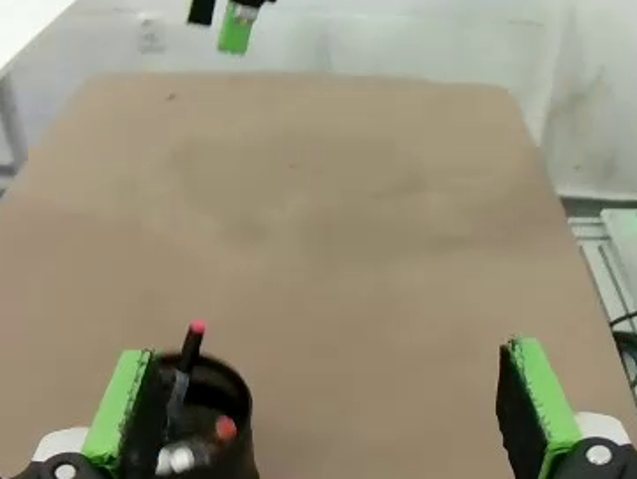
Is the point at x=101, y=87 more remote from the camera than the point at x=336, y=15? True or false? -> false
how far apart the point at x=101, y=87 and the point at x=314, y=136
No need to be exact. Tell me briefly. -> roughly 32 centimetres
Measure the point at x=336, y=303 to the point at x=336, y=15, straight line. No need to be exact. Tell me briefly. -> About 134 centimetres.
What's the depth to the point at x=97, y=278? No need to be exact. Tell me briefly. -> Roughly 55 centimetres from the viewpoint.
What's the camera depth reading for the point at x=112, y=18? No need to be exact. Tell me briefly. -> 172 centimetres.
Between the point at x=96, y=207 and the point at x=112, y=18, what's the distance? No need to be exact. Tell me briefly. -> ~131 centimetres
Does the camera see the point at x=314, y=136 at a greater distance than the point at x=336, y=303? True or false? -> true
